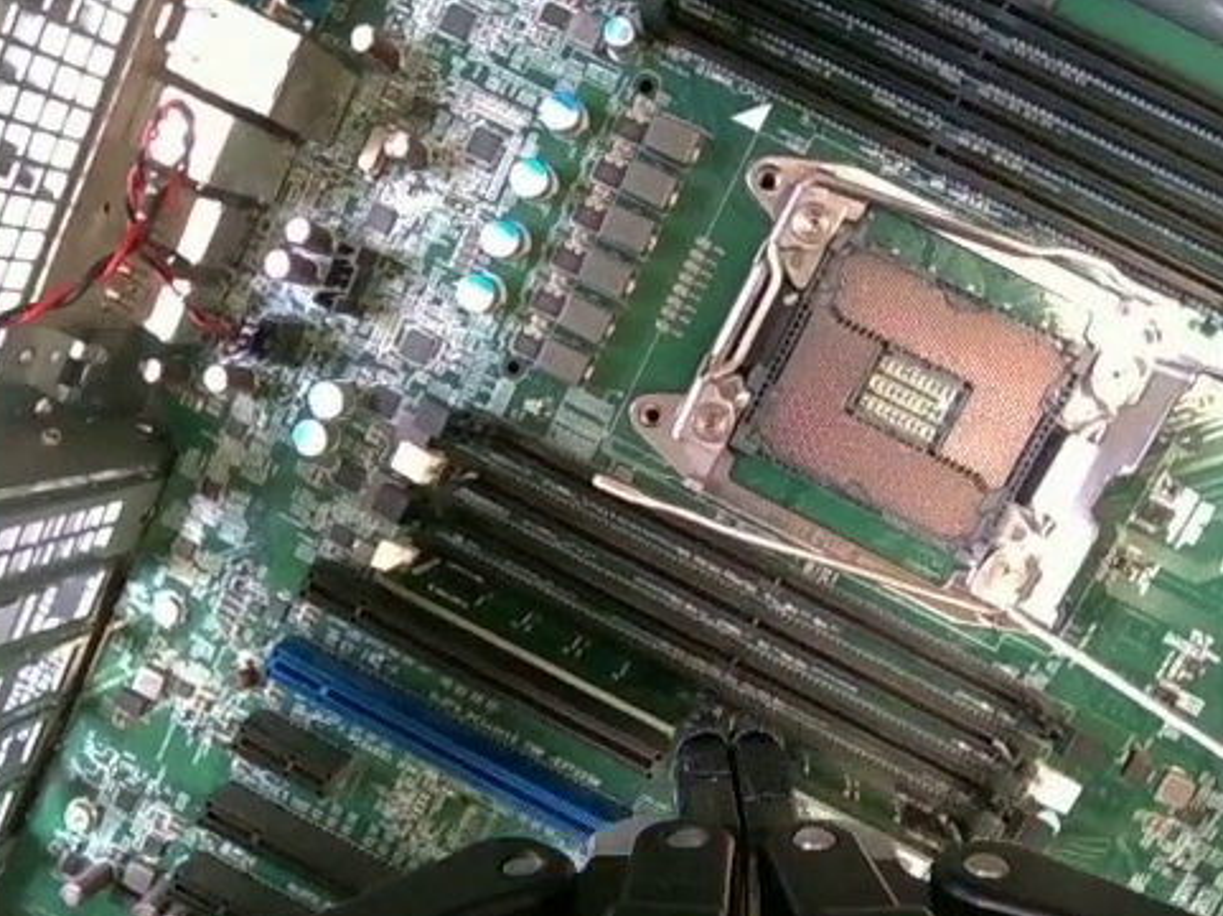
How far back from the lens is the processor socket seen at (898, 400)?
0.213m
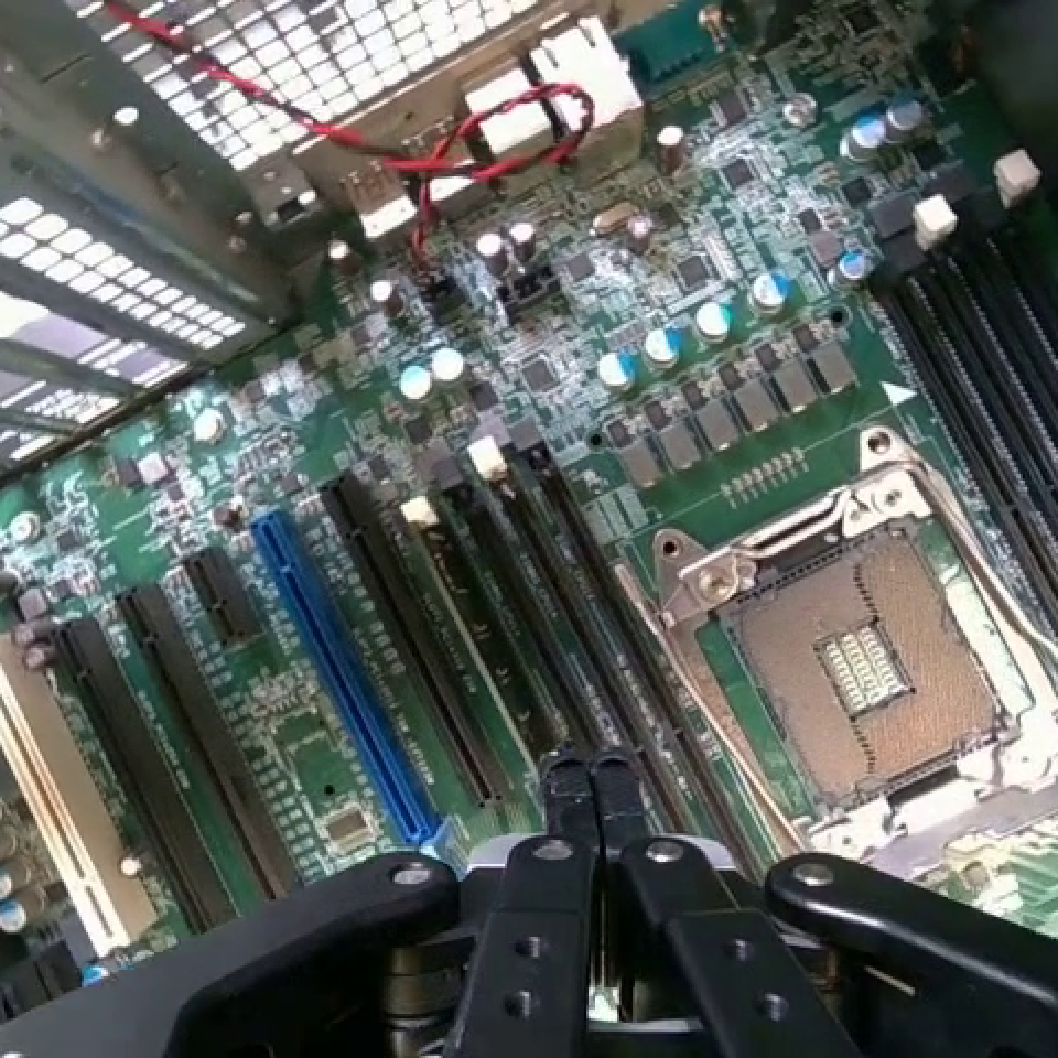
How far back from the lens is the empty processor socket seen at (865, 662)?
0.211m
